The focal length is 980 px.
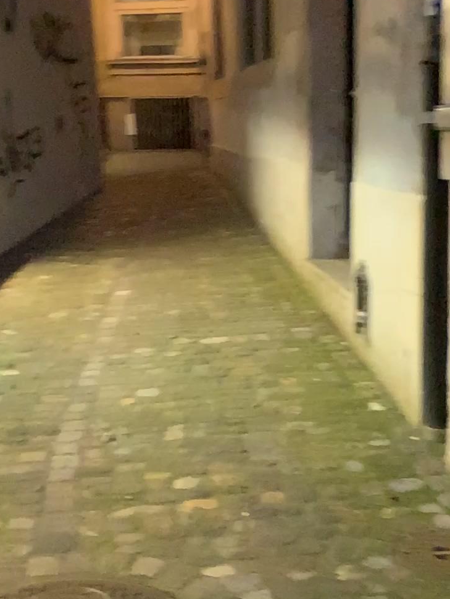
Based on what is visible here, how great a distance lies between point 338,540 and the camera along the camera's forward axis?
2.63 metres

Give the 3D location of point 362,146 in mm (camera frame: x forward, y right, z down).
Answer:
(3617, 504, -562)

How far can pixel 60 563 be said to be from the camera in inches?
102

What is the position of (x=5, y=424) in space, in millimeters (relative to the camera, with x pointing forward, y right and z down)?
(3499, -771, 441)

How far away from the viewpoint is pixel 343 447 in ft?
10.5

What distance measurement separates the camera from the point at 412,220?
11.8 feet

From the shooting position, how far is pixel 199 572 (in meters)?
2.51

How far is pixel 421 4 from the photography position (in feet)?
11.3

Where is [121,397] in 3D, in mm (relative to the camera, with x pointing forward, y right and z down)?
(3721, -390, 367)

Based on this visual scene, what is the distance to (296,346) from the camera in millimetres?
4189

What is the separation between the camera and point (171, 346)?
4.27 meters

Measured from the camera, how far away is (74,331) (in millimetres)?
4501
